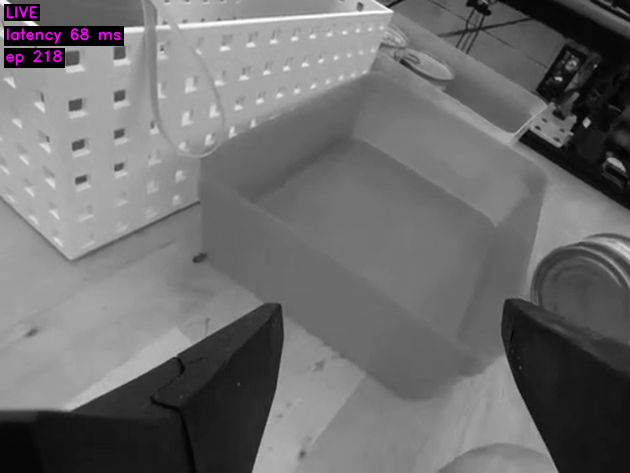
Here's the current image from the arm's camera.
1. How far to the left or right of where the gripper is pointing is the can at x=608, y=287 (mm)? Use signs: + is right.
157
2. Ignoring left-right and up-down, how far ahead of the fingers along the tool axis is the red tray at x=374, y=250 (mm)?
205
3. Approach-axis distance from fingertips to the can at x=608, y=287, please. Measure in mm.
153
